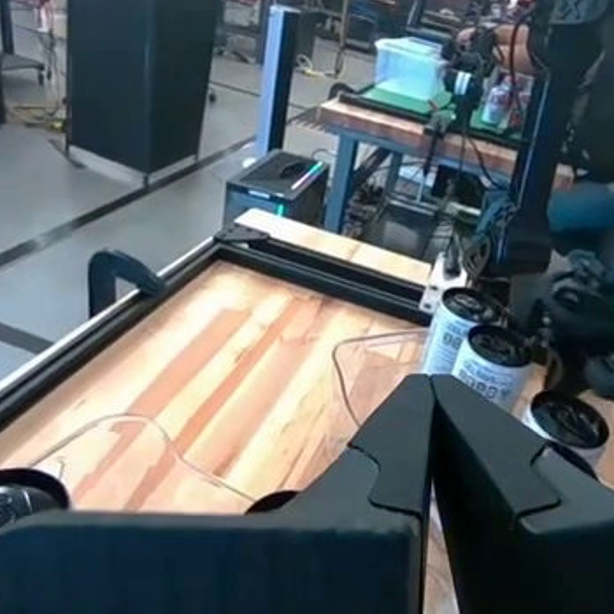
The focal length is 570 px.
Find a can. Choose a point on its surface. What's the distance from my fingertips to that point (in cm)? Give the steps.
Where the fingertips would meet: at (436, 402), depth: about 11.0 cm
Can: at (495, 353), depth: about 43.0 cm
Ahead = object depth - fingertip depth = 43.0 - 11.0 = 32.0 cm
Right of the fingertips: about 7.4 cm
Down from the fingertips: about 1.9 cm
Distance = sqrt(ahead^2 + right^2 + down^2) = sqrt(32.0^2 + 7.4^2 + 1.9^2) = 32.9 cm
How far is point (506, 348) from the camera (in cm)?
43.7
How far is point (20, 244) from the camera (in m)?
2.25
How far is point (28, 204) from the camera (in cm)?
254.2
